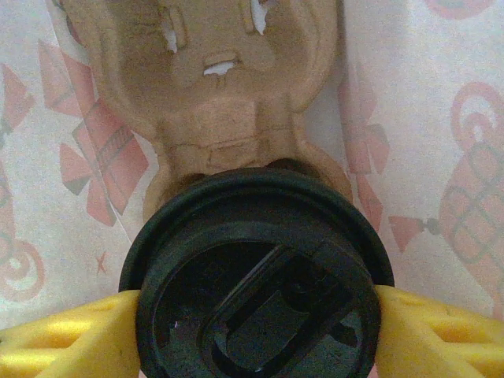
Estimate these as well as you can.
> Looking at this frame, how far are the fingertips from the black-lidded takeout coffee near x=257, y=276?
1.9 cm.
